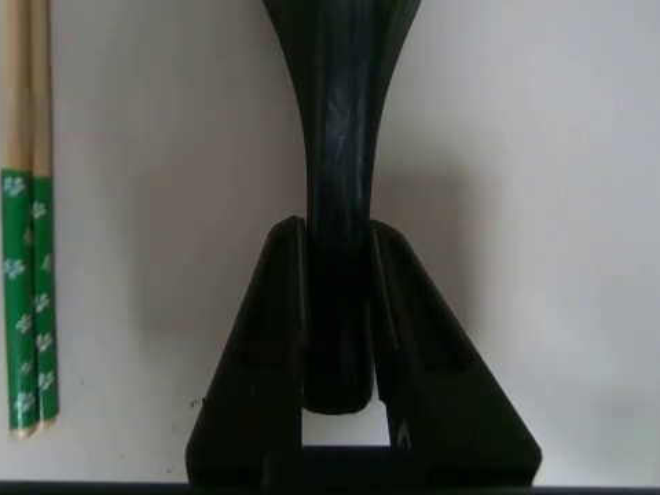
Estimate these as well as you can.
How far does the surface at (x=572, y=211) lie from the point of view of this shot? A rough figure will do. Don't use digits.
Fifteen centimetres
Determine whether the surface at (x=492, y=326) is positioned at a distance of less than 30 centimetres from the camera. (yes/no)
Yes
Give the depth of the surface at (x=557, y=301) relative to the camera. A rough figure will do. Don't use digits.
Sixteen centimetres
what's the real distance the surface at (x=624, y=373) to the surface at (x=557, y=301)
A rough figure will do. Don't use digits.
Four centimetres
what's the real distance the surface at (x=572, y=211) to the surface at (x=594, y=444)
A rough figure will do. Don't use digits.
Nine centimetres
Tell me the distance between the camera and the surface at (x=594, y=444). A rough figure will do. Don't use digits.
Seventeen centimetres
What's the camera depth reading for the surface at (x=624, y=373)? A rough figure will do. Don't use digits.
Seventeen centimetres
